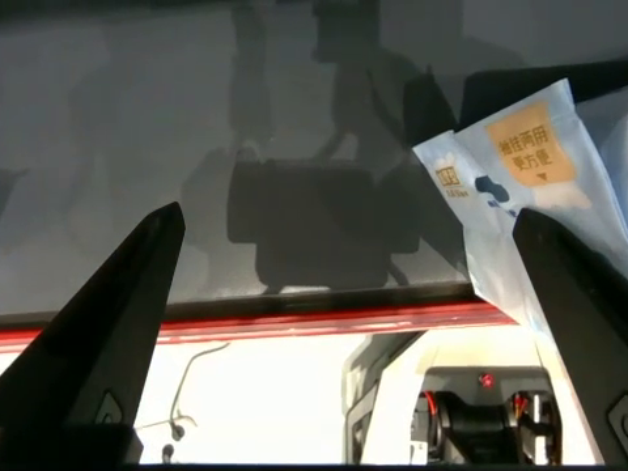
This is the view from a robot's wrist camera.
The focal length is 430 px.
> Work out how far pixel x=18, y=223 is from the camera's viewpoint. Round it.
21 centimeters.
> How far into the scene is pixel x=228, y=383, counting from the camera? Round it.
116 centimeters.
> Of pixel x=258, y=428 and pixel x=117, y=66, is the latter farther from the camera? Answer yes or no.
No.
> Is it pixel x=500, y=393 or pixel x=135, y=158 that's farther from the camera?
Pixel x=500, y=393.
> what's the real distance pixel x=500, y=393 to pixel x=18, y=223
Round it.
92 centimeters.
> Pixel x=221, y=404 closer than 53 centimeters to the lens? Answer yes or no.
No.
